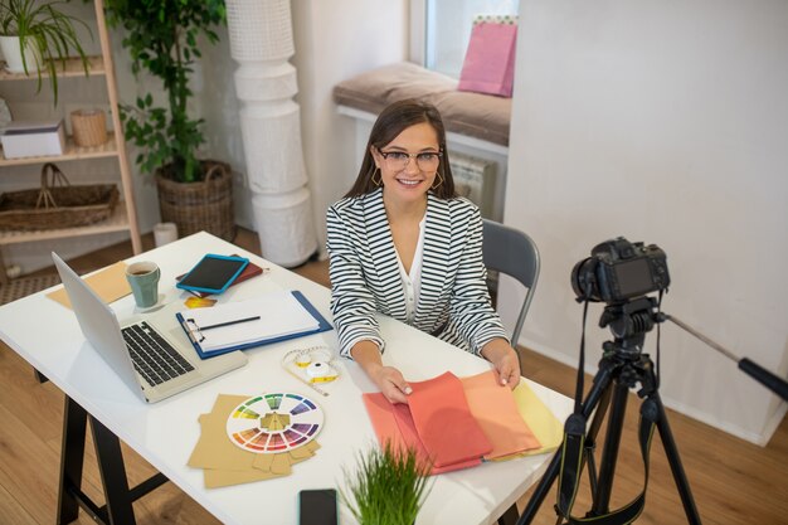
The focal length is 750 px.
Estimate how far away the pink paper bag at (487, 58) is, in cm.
320.5
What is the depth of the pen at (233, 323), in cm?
175.3
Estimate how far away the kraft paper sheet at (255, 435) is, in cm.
135.8
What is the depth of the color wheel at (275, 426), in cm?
144.7
